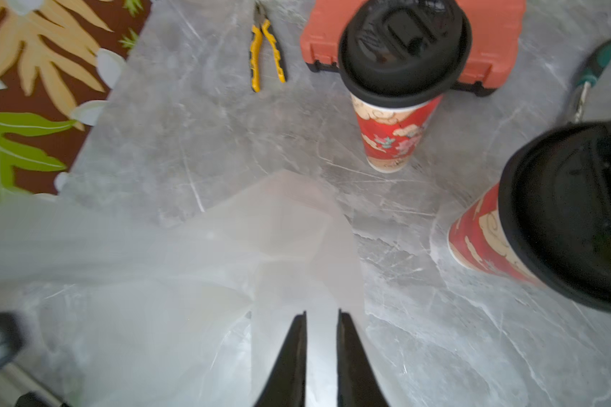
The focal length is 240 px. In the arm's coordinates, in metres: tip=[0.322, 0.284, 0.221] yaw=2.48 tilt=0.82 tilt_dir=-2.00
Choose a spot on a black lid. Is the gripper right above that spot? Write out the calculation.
Black lid: at (406, 41)
Where the gripper would land: (356, 296)
Offset right in the image ≈ 0.052 m
Offset up in the image ≈ 0.152 m
Image right, in the arm's axes = (cos(yaw), sin(yaw)) = (cos(2.48), sin(2.48)) = (-0.789, 0.614)
Image up, in the arm's axes = (-sin(yaw), cos(yaw)) = (-0.614, -0.789)
Move = offset right * image right + offset up * image up = 0.052 * (-0.789, 0.614) + 0.152 * (-0.614, -0.789) = (-0.134, -0.088) m
Goal = tip + move = (0.322, 0.284) + (-0.134, -0.088) = (0.188, 0.196) m
Length of the move = sqrt((-0.134)^2 + (-0.088)^2) = 0.160 m
Lined up (within 0.02 m)? 0.160 >= 0.02, so no
